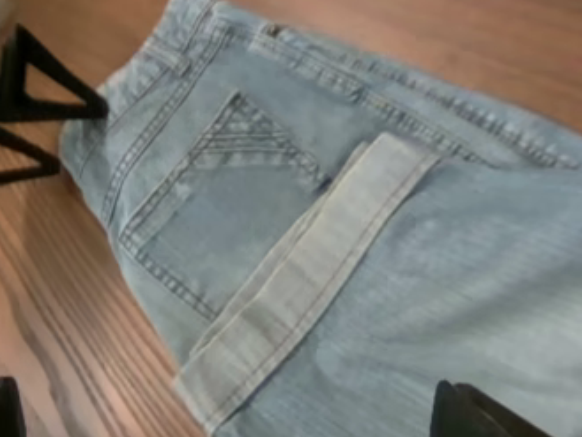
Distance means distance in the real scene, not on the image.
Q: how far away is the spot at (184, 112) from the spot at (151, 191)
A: 5.9 centimeters
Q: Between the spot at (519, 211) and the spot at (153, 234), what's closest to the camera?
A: The spot at (519, 211)
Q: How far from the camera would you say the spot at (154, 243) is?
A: 37.1 centimeters
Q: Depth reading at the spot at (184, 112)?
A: 38.4 centimeters
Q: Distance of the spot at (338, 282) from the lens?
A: 33.0 centimeters
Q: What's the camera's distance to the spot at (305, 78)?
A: 36.8 centimeters
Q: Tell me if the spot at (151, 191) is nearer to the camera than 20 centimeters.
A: No
